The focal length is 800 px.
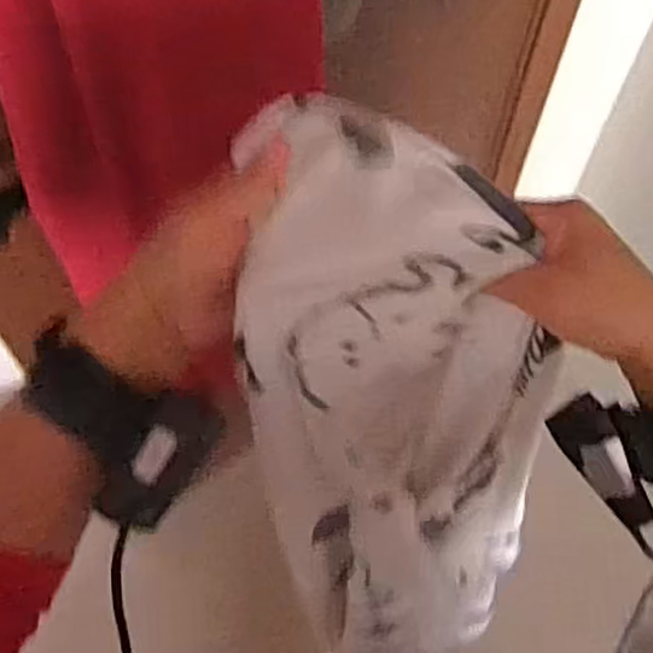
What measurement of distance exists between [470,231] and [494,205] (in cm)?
1.7

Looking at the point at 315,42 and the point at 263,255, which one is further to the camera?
the point at 315,42

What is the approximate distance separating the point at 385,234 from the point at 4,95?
1.112 ft

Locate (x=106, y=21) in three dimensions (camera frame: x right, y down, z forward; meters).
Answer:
(-0.129, -0.179, 0.487)

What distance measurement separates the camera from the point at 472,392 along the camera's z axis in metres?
0.429

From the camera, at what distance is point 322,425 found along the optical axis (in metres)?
0.427

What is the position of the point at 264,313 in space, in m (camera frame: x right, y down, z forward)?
(-0.029, -0.006, 0.383)

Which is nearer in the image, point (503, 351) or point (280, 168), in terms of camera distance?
point (280, 168)

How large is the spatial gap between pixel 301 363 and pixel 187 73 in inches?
9.36

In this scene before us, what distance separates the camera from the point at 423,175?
0.375 meters

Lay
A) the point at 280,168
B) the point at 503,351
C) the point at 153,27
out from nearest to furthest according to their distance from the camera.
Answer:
the point at 280,168
the point at 503,351
the point at 153,27

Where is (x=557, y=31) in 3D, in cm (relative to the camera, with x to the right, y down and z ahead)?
(31.7, -40.4, 112.2)

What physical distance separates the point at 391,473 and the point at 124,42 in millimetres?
316

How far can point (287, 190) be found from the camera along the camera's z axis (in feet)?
1.231

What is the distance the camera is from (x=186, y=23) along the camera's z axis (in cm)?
50.2

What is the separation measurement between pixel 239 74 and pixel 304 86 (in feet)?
0.143

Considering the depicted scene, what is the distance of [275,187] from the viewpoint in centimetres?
37.6

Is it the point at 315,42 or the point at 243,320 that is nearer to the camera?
the point at 243,320

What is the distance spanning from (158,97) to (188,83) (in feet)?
0.071

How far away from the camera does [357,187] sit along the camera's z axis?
372 mm

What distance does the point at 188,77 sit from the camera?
0.535 m

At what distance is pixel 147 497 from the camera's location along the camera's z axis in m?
0.382

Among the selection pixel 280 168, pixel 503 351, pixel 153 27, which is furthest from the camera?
pixel 153 27
